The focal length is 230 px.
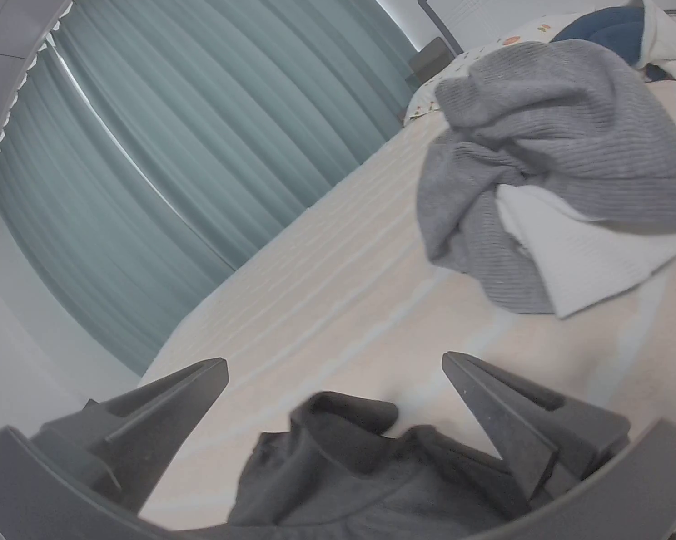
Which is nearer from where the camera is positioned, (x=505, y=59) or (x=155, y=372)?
(x=505, y=59)

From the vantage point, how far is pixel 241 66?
35.37 inches

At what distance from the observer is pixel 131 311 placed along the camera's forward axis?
1.451 metres

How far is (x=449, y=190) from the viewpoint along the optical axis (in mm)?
176

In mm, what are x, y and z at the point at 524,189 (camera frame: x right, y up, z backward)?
(125, 50, -126)

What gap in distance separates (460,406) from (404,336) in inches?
2.92

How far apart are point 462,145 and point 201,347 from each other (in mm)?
652

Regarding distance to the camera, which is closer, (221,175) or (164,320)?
(221,175)

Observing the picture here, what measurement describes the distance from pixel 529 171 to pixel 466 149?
2.13 inches

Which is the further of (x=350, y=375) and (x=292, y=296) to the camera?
(x=292, y=296)

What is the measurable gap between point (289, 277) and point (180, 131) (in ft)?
3.923

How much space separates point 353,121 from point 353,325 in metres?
1.249

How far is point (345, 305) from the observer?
10.80 inches

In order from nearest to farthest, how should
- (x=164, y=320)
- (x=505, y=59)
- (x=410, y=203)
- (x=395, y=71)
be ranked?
(x=505, y=59)
(x=410, y=203)
(x=395, y=71)
(x=164, y=320)

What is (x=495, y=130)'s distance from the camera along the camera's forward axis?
0.432ft

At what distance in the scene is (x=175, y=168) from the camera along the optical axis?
1.076 m

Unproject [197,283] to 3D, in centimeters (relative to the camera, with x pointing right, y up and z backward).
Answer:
(-93.7, -10.7, -142.9)

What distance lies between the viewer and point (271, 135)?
109.8 centimetres

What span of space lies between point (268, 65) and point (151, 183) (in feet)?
3.117

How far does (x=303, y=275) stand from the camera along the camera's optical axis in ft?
1.424

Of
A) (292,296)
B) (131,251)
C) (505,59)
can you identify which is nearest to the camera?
(505,59)

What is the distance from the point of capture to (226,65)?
881 millimetres

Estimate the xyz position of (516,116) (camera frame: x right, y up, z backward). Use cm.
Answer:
(11.8, 9.5, -11.0)
